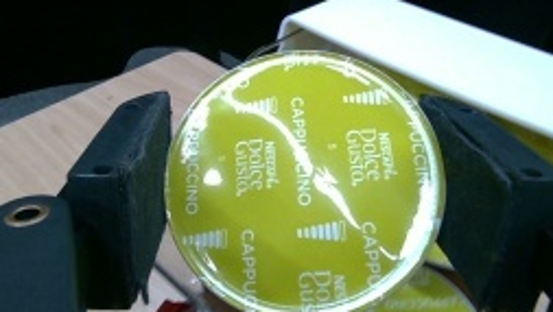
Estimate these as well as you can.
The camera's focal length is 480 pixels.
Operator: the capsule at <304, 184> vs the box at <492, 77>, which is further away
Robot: the box
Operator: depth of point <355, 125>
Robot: 7.8 centimeters
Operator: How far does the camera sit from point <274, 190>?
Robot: 7.8 centimeters
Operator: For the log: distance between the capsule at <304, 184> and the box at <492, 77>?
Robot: 13.7 centimeters
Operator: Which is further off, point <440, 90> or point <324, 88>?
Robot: point <440, 90>
